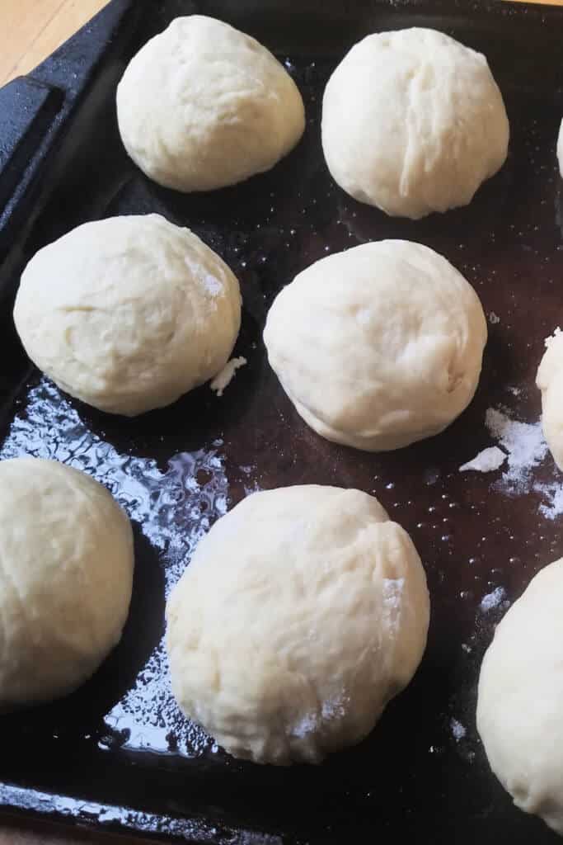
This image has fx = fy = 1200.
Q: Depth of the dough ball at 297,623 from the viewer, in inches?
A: 12.6 in
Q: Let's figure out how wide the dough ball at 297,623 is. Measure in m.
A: 0.078 m
